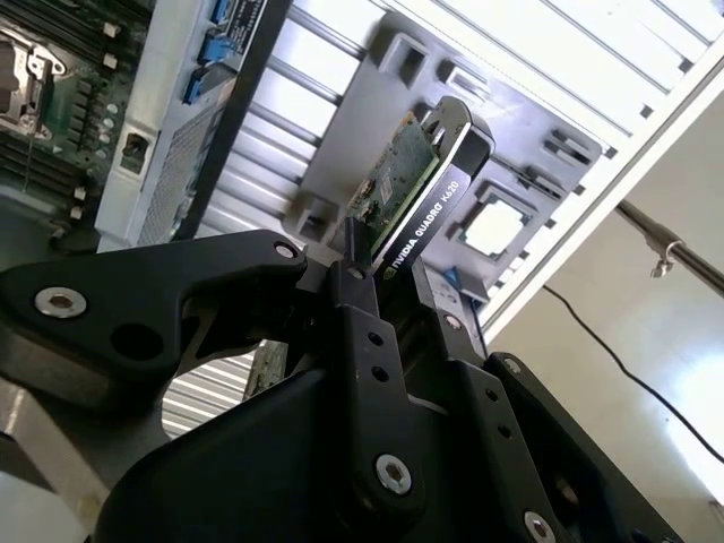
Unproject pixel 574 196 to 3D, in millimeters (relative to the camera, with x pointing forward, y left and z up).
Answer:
(413, -198, 69)

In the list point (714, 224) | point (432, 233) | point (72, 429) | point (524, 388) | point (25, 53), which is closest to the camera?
point (72, 429)

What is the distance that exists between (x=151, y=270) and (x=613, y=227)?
1.569 meters

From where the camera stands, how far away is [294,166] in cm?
39.6

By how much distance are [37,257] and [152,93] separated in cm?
21.9

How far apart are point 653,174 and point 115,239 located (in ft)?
4.761

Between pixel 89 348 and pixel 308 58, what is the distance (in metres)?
0.339

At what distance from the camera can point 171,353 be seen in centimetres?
6.7

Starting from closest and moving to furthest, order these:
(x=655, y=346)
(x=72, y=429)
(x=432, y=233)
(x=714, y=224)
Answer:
(x=72, y=429) → (x=432, y=233) → (x=714, y=224) → (x=655, y=346)

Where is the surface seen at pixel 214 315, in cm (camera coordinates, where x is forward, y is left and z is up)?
(9.4, 3.1, -0.9)

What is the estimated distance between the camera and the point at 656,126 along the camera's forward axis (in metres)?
0.380

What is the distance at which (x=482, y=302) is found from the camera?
0.423 metres

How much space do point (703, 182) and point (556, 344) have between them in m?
0.699

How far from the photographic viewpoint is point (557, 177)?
1.297ft

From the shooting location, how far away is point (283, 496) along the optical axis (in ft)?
0.197

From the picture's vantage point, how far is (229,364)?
0.523 m

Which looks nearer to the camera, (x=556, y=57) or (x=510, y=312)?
(x=556, y=57)

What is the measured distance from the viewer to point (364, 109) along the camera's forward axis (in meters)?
0.367

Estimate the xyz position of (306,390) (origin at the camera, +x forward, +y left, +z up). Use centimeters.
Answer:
(8.0, 1.0, -2.1)

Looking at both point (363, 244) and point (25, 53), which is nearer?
point (363, 244)

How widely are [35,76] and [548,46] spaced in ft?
1.286

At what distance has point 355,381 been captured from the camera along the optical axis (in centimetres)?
7.6

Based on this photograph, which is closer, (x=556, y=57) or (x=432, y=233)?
(x=432, y=233)
